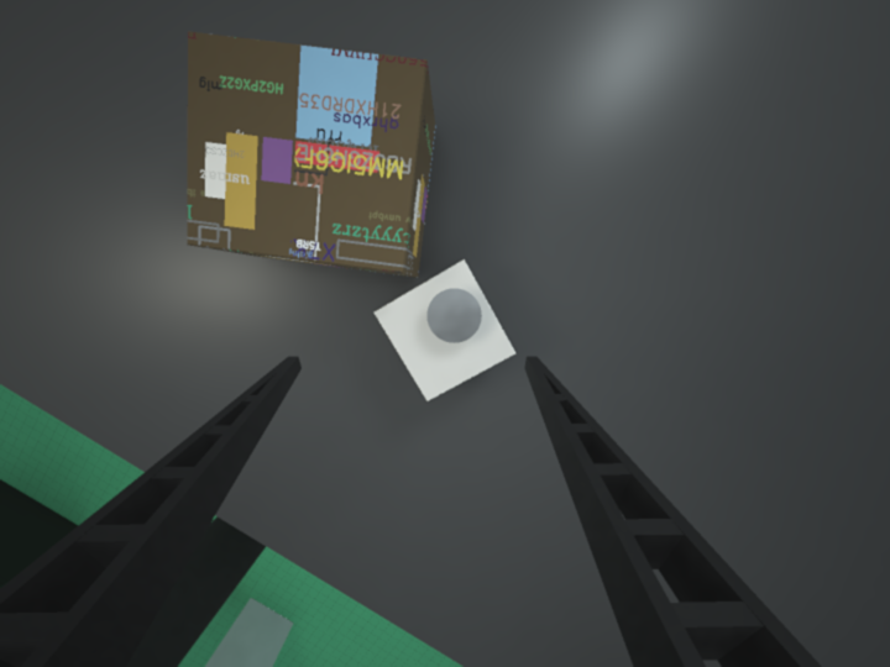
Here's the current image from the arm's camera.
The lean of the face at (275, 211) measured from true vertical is 90 deg.
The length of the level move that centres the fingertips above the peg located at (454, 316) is 0.019 metres.
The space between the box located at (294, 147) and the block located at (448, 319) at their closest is 0.008 metres.
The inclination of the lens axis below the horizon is 81 deg.
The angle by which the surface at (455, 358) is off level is 0 deg.
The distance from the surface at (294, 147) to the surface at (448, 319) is 0.122 metres.
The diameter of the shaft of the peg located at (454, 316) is 0.033 metres.
